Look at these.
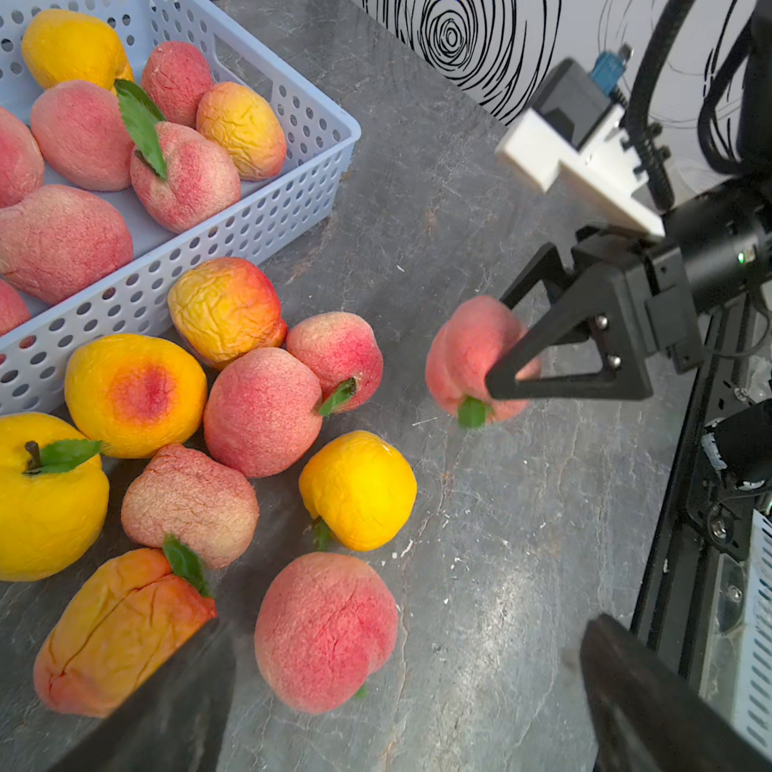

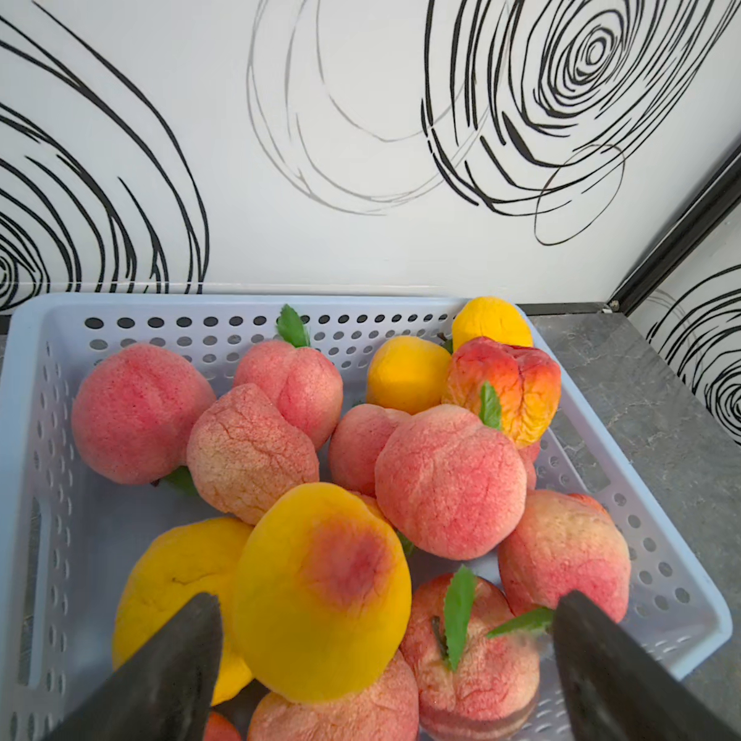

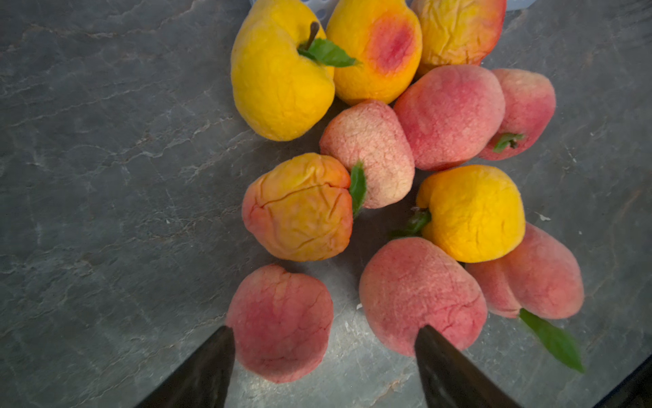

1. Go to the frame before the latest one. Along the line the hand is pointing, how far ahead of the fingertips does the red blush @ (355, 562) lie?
~40 mm
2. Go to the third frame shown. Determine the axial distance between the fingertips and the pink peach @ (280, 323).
~14 mm
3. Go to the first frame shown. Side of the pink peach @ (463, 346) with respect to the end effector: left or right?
right
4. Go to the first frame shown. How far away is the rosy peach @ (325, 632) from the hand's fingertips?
~125 mm
